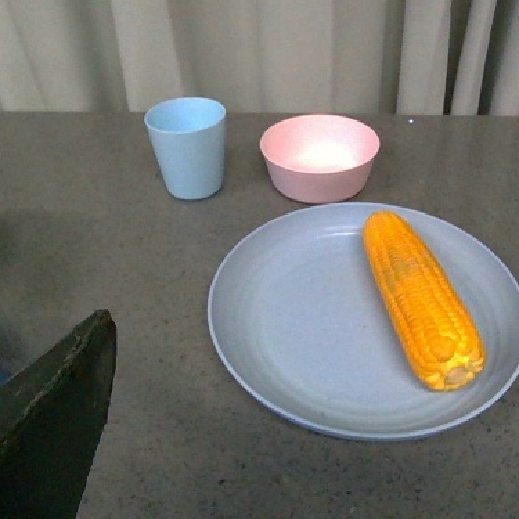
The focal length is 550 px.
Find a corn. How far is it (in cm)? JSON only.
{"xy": [439, 337], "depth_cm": 33.7}
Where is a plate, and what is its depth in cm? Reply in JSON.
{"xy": [303, 337], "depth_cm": 39.6}
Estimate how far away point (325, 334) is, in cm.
39.8
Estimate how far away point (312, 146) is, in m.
0.605
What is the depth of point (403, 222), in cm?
44.3
